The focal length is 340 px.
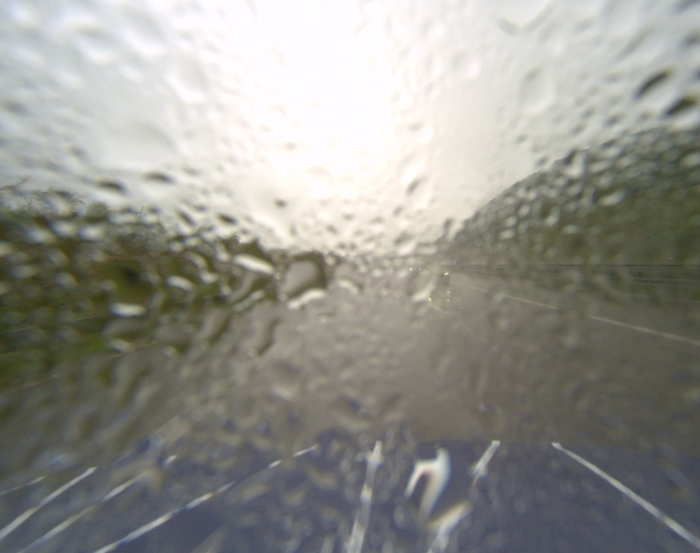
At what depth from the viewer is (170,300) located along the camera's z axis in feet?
51.5

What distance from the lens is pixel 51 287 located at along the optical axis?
474 inches

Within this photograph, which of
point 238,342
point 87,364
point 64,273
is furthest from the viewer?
point 64,273

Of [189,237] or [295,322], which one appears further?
[189,237]

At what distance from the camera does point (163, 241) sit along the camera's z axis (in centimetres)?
2289

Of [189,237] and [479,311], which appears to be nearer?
[479,311]

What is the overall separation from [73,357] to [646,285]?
18.6 meters

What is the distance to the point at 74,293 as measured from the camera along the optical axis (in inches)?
491

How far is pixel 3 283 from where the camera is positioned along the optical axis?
11.0m

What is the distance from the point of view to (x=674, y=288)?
11198 mm

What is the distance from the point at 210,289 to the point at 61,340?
13237 millimetres

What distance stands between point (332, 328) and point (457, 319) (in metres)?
3.70

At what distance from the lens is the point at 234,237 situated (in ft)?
112

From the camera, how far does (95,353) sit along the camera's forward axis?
857 cm

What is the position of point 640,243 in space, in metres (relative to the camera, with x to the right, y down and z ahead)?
(41.52, -4.66, 45.30)

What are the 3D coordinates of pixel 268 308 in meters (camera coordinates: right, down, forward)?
(-3.33, 1.34, 14.92)

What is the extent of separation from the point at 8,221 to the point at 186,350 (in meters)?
11.6

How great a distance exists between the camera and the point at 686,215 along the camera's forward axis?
149 feet

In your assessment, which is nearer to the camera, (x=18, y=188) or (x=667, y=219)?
(x=18, y=188)

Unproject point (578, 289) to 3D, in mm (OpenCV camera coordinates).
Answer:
(12166, 675, 17187)

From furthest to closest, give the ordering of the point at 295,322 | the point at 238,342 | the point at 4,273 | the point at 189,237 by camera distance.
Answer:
1. the point at 189,237
2. the point at 4,273
3. the point at 295,322
4. the point at 238,342

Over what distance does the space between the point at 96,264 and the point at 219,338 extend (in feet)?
32.7

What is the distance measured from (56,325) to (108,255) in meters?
7.24
